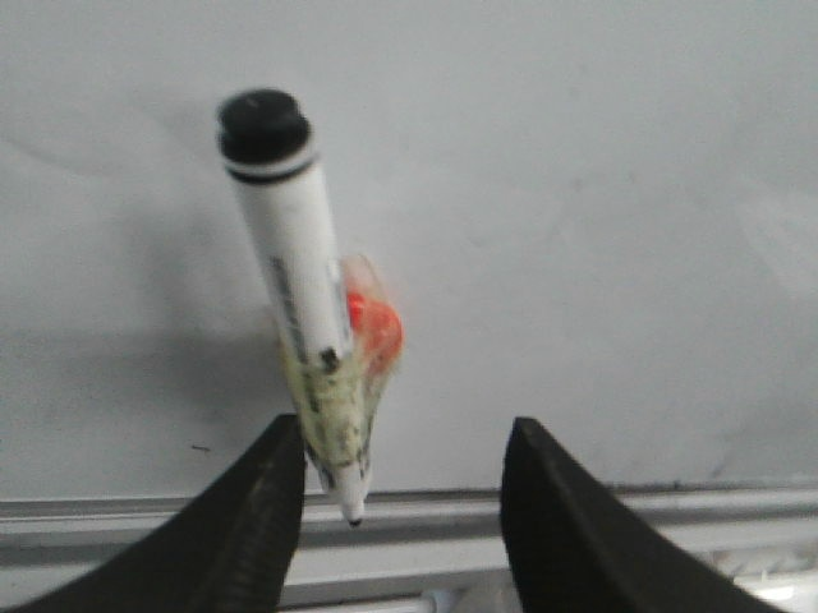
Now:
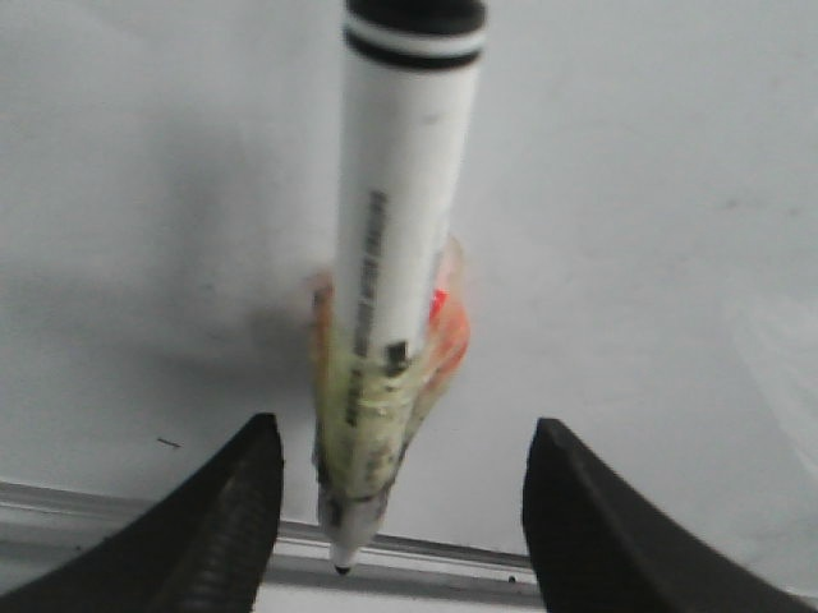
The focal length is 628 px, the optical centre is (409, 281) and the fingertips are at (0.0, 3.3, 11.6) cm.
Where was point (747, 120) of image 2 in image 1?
[563, 122]
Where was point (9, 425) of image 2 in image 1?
[77, 457]
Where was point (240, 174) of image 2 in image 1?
[197, 246]
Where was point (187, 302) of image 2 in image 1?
[183, 342]
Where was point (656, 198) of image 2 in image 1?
[513, 192]
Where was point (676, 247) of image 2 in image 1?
[545, 224]
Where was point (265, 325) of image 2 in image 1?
[245, 347]
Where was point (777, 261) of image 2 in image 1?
[634, 216]
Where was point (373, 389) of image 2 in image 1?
[320, 384]
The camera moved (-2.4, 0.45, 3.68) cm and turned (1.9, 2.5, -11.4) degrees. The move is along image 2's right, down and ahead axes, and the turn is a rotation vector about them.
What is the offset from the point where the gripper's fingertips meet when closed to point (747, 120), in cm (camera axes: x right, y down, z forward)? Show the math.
In image 1: (563, 122)
Lens distortion: small
With the camera's turn undone = (563, 122) rotated by (-1.9, -2.5, 11.4) degrees = (559, 176)
Disparity in x = 559 − 747 = -188 px
Pixels from centre = 559 − 409 = 150 px
Depth = (focal length × move right − pixels from centre × move ahead) / disparity = (628 × (-2.4) − 150 × 3.68) / (-188) = (-1507.2 − 552) / (-188) = -2059.2 / (-188) = 11.0 cm
Right of the camera = (x − centre x) × depth / focal length = (747 − 409) × 11.0 / 628 = 5.9 cm
Down from the camera = (y − centre y) × depth / focal length = (120 − 281) × 11.0 / 628 = -2.8 cm
Offset = (right, down, depth) − fingertips = (5.9, -2.8, 11.0) − (0.0, 3.3, 11.6) = (5.9, -6.1, -0.6) cm
If I closed now, would that point be between the fingertips? no
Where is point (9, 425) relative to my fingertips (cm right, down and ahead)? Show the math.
In image 1: (77, 457)
Lens distortion: small
With the camera's turn undone = (77, 457) rotated by (-1.9, -2.5, 11.4) degrees = (7, 410)
Disparity in y = 410 − 425 = -15 px
Pixels from centre = 410 − 281 = 129 px
Depth = (focal length × move down − pixels from centre × move ahead) / disparity = (628 × 0.45 − 129 × 3.68) / (-15) = (282.6 − 474.72) / (-15) = -192.12 / (-15) = 12.8 cm
Right of the camera = (x − centre x) × depth / focal length = (9 − 409) × 12.8 / 628 = -8.2 cm
Down from the camera = (y − centre y) × depth / focal length = (425 − 281) × 12.8 / 628 = 2.9 cm
Offset = (right, down, depth) − fingertips = (-8.2, 2.9, 12.8) − (0.0, 3.3, 11.6) = (-8.2, -0.4, 1.2) cm
If I closed now, would that point be between the fingertips? no
